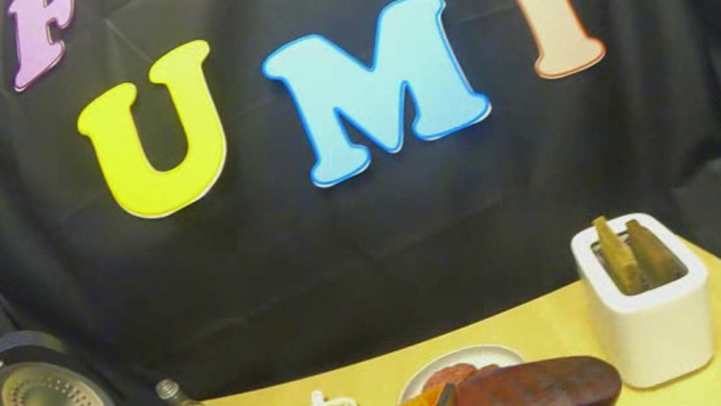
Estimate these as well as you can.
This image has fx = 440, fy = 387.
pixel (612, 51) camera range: 76.1cm
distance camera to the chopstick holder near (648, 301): 35.3cm
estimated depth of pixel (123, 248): 82.6cm
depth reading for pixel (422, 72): 76.0cm
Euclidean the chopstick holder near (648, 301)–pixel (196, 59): 84.4cm
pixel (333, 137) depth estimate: 77.6cm
